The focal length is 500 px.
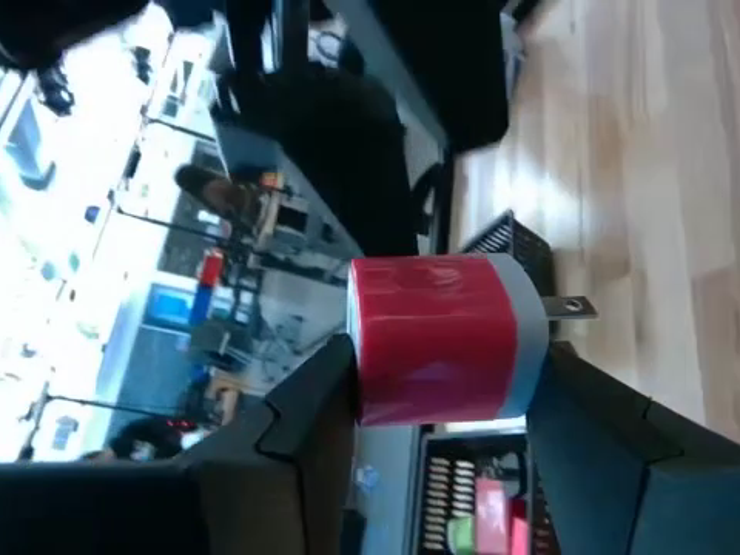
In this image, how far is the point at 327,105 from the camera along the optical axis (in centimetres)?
15.7

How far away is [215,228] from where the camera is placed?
3.833 m

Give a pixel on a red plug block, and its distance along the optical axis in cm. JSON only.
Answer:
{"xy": [438, 339], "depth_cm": 8.3}

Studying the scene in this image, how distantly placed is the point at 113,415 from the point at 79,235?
127.1 centimetres

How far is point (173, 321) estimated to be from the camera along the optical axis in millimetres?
3717

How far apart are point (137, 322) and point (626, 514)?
396.3 cm

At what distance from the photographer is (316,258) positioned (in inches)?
154.23

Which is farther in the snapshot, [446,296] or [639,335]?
[639,335]

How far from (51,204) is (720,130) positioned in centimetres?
395.2

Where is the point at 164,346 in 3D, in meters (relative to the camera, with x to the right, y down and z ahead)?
(-1.495, 0.500, 3.688)

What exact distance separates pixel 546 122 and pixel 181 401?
12.209 ft

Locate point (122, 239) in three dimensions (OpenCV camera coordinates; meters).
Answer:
(-1.759, -0.268, 3.619)

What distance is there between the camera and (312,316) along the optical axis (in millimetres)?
4098

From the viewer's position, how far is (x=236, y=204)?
3.609m

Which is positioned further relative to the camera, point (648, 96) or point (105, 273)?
point (105, 273)

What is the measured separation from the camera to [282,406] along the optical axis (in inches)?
2.94

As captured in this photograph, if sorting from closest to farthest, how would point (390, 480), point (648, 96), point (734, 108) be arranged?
point (734, 108) < point (648, 96) < point (390, 480)

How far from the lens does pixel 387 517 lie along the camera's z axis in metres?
2.585
